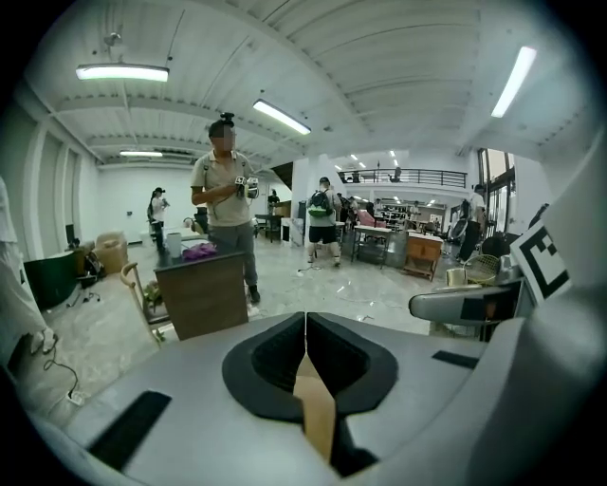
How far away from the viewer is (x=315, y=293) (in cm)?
172.9

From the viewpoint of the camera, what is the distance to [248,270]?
1.439 m

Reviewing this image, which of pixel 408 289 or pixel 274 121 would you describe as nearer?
pixel 408 289

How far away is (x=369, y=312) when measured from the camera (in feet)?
4.541

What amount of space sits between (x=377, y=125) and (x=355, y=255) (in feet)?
9.503

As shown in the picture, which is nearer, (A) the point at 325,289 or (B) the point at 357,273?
(A) the point at 325,289

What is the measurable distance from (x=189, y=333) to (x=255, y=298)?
895 mm

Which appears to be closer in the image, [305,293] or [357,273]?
[305,293]

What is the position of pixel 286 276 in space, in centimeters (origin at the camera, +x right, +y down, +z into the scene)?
(-27.4, 52.7, 214.1)

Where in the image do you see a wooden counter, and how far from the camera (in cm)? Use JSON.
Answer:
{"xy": [201, 294], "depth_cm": 63.9}

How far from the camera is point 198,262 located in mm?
598

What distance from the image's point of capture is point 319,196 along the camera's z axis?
232.5 centimetres

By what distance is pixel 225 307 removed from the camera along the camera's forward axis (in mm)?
762

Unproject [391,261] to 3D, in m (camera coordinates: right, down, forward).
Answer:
(1.840, 0.411, 2.775)

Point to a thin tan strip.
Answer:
[314,414]

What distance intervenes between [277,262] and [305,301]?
1294mm

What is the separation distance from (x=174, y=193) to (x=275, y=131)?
3.576 m

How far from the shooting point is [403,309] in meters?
1.397

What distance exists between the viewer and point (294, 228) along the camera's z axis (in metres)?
3.766
